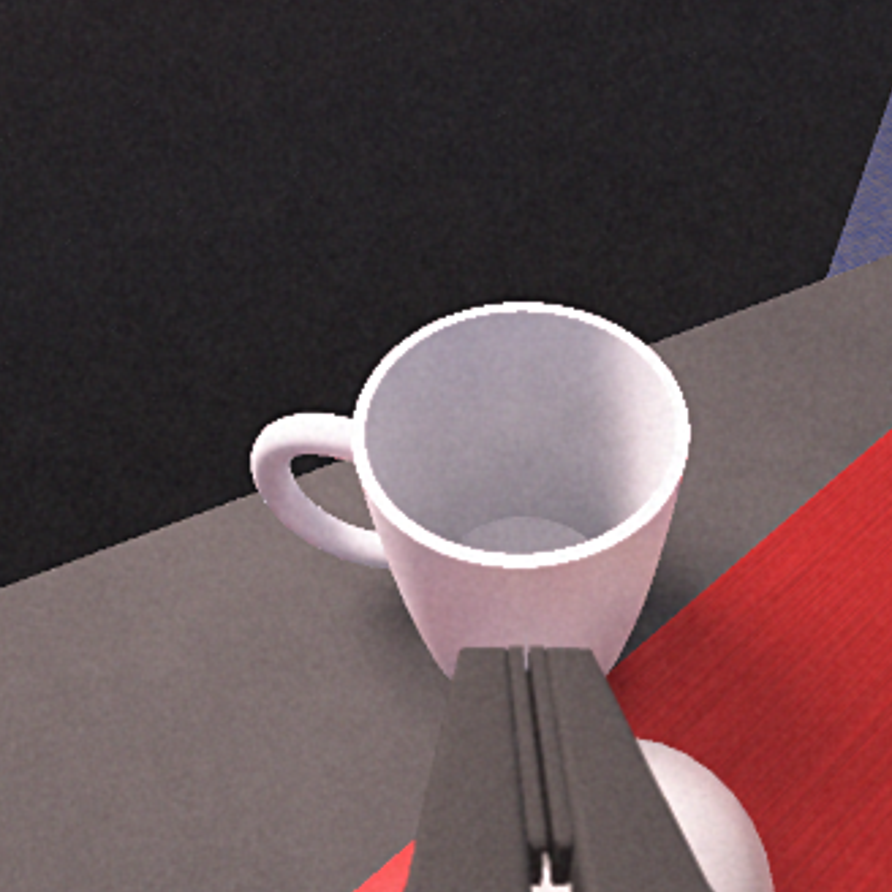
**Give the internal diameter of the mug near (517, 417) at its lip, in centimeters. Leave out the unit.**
6.7

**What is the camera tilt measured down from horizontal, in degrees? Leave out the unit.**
53

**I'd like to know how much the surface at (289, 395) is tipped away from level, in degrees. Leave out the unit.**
90

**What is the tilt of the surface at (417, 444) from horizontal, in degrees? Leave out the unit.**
88

